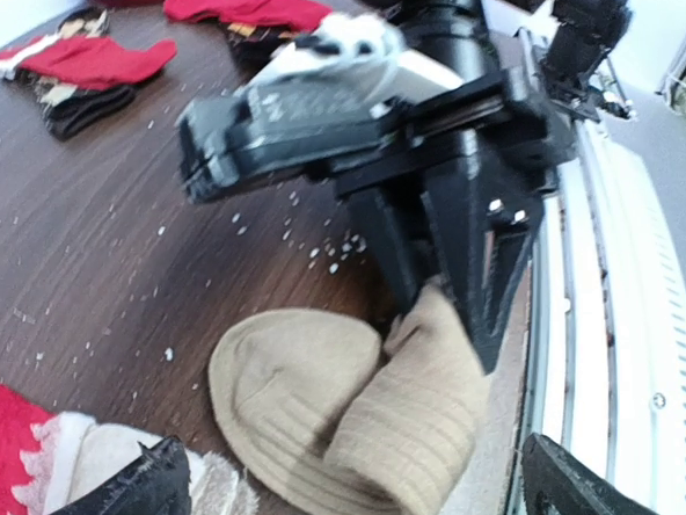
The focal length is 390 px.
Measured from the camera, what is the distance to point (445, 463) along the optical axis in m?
0.095

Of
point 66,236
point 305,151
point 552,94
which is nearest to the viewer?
point 305,151

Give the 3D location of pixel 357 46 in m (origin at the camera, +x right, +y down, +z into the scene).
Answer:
(0.004, -0.056, 0.094)

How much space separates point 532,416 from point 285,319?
0.397 feet

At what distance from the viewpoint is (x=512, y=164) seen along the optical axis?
0.137 metres

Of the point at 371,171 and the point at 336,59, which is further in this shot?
the point at 371,171

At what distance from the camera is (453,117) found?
125 mm

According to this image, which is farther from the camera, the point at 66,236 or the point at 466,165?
the point at 66,236

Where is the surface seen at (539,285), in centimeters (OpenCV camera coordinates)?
(11.2, 1.6, 20.2)

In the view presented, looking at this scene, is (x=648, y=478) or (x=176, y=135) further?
(x=176, y=135)

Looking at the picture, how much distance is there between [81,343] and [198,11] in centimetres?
39.9

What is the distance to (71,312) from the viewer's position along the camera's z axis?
0.521 feet

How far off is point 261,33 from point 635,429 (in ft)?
1.432

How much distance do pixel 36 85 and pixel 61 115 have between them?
0.109 metres

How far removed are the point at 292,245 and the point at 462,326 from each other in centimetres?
9.9

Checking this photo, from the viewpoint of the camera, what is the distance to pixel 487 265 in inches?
5.59

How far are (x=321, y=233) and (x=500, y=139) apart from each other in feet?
0.353

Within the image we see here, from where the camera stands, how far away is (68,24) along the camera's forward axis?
0.353 metres

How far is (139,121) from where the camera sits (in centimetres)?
25.4

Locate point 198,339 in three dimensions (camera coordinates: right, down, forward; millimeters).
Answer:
(-64, 36, 162)

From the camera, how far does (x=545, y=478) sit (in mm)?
77

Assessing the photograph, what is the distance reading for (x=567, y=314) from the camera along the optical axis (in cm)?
19.1

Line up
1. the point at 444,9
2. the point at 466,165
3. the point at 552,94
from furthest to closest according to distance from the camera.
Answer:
the point at 552,94 > the point at 444,9 > the point at 466,165
